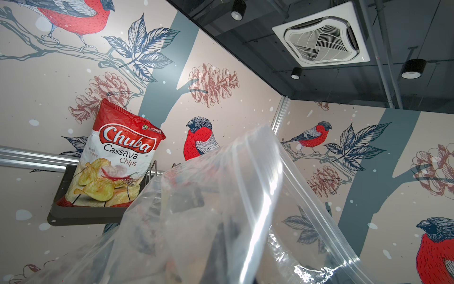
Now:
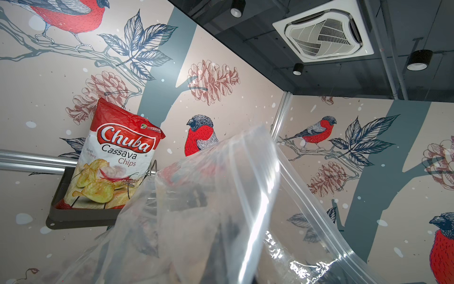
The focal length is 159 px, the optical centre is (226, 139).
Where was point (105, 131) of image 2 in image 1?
[107, 131]
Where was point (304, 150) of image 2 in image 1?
[300, 154]
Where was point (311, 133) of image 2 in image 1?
[307, 138]
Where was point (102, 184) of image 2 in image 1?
[104, 183]
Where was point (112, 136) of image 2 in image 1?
[114, 136]
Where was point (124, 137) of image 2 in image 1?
[126, 137]
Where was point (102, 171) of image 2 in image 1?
[103, 170]
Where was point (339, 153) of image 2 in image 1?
[334, 158]
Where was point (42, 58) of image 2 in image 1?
[47, 58]
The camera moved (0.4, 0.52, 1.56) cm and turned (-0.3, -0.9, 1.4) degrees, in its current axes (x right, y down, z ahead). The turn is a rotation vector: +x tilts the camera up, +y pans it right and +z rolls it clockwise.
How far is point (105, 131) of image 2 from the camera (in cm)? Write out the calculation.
In image 1: (107, 131)
Lens distortion: small
Corrected for the turn = (107, 131) rotated by (0.3, 0.9, -1.4) degrees = (111, 133)
Parallax in x = 111 - 105 = 6 px, too small to triangulate
Estimated depth ~ 40.4 cm
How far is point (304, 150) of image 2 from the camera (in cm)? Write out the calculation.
In image 1: (300, 154)
Lens distortion: small
Corrected for the turn = (300, 154) rotated by (0.3, 0.9, -1.4) degrees = (303, 151)
Parallax in x = 303 - 304 = -1 px, too small to triangulate
Estimated depth ~ 78.6 cm
